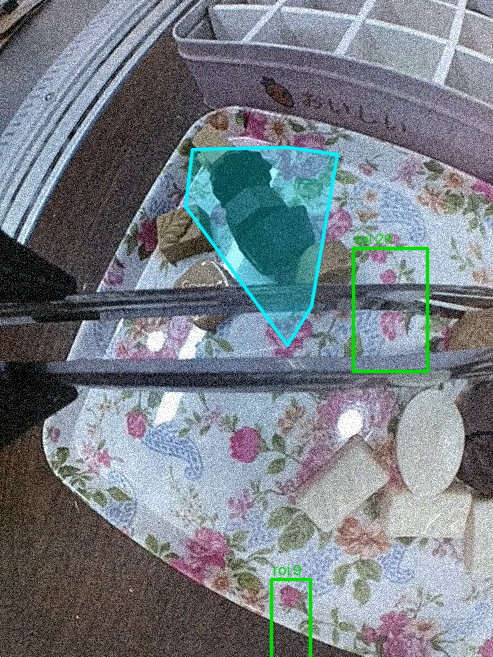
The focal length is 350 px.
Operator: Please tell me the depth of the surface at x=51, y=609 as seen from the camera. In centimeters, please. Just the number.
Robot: 16.1
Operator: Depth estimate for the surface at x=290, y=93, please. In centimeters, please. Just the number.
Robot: 14.2
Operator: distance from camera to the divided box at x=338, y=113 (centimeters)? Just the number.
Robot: 14.1
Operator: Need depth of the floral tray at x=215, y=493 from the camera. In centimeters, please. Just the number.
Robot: 14.3
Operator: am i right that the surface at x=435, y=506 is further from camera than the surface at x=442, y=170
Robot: no
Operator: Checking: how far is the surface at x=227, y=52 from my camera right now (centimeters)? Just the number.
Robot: 12.6
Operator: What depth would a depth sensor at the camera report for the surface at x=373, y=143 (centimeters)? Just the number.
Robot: 13.7
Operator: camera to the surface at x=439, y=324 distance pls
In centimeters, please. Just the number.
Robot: 13.1
